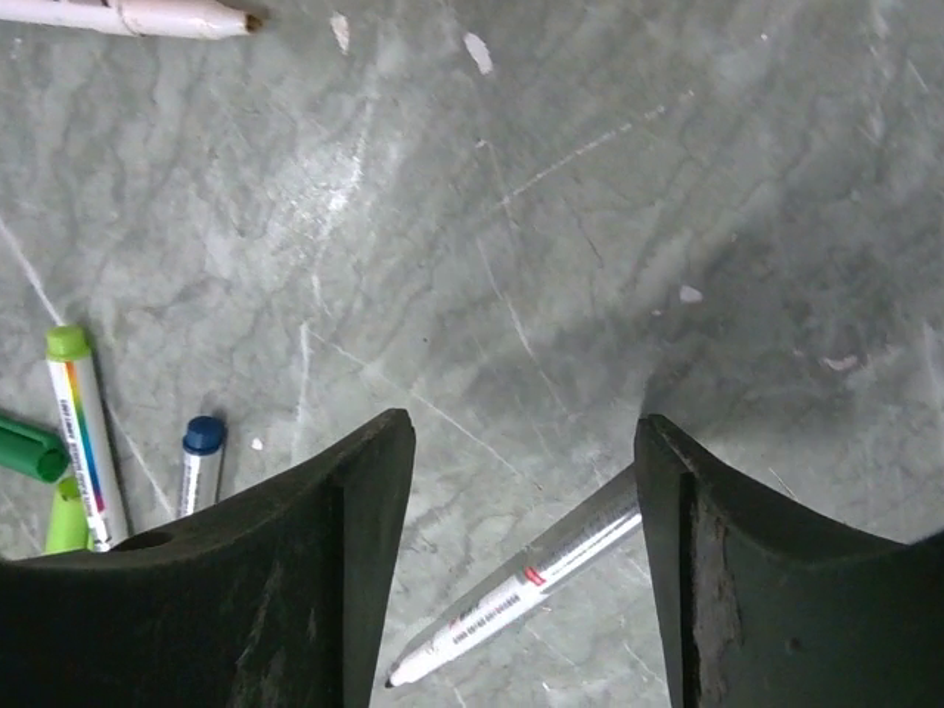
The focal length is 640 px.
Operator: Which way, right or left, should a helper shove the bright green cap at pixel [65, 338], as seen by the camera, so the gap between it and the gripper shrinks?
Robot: right
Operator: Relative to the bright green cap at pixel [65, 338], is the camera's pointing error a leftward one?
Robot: no
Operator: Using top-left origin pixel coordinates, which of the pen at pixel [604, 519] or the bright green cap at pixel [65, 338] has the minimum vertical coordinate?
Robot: the bright green cap
